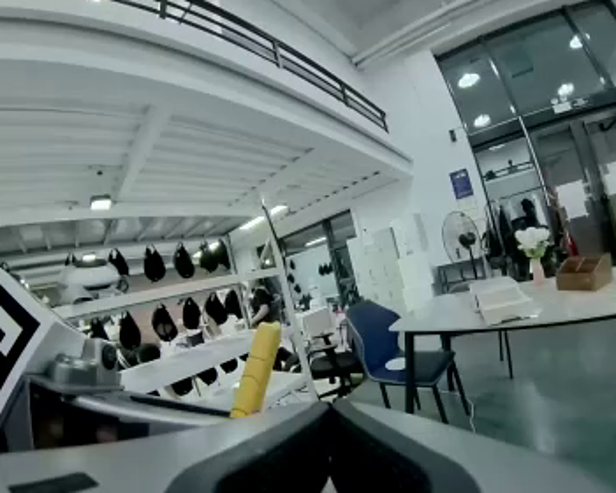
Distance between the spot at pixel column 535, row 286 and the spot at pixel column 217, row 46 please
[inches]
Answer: 105.5
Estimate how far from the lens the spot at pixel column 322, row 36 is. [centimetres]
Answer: 404.2
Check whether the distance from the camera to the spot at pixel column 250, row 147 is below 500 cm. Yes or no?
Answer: Yes
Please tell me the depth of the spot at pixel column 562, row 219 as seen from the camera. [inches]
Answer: 109.9
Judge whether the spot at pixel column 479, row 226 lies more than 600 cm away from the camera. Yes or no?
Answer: No
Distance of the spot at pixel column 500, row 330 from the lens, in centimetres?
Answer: 74.2
